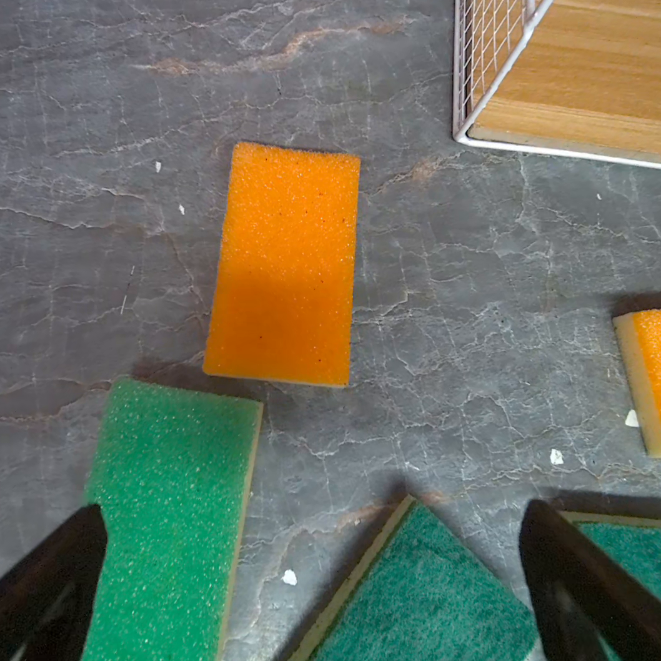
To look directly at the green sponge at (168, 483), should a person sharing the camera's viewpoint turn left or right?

left

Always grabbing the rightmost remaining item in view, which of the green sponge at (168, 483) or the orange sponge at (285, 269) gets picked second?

the green sponge

